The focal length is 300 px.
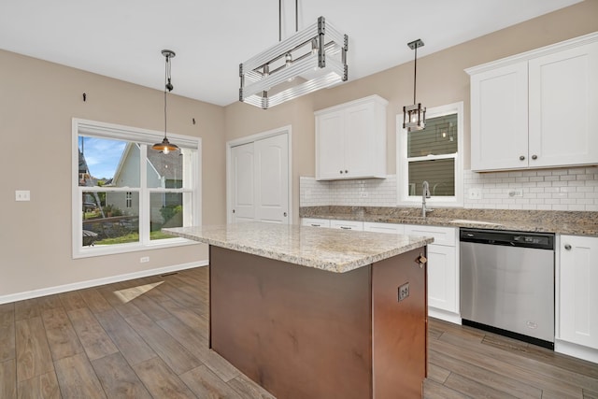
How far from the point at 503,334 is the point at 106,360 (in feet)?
10.3

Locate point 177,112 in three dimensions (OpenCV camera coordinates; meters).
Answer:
(-1.95, -1.39, 4.73)

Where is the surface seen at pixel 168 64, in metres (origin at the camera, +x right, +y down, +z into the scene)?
(-1.61, -1.67, 3.65)

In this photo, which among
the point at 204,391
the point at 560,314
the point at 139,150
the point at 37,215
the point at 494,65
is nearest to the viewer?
the point at 204,391

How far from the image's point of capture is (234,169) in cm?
523

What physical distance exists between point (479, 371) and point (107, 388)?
2426 mm

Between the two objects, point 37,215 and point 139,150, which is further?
point 139,150

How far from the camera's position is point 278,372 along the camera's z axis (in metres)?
1.75

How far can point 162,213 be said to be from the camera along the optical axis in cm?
472

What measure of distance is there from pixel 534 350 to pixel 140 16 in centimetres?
433

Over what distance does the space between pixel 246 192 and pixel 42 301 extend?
9.45 feet

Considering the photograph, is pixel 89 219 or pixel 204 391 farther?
pixel 89 219

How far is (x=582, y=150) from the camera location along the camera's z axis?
2318 mm

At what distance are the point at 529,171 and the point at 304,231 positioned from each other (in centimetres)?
229

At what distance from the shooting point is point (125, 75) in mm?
3969

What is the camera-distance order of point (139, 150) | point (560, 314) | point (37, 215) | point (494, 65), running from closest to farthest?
point (560, 314) → point (494, 65) → point (37, 215) → point (139, 150)

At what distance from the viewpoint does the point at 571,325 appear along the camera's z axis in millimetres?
2148

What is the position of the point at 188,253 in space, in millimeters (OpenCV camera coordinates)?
(-1824, 893, 4867)

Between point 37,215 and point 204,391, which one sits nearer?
point 204,391

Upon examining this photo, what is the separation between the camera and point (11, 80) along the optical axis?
3.34 metres

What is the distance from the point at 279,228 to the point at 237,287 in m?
0.52

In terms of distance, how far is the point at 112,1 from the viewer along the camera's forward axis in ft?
8.18

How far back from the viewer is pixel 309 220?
3.96 m
